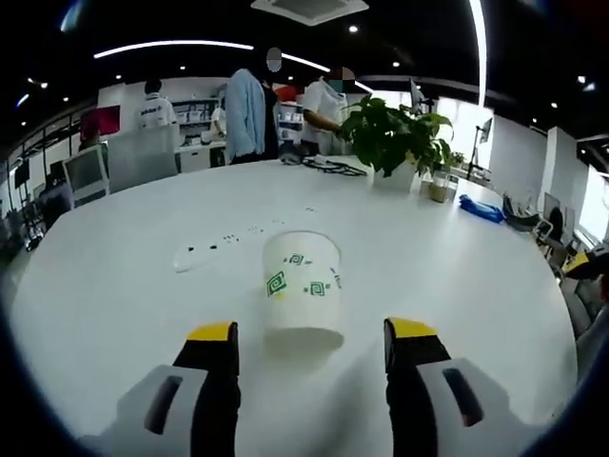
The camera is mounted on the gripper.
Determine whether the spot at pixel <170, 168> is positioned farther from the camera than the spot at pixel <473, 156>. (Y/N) N
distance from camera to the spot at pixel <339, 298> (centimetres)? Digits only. 13
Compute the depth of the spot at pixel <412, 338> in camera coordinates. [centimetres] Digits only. 7
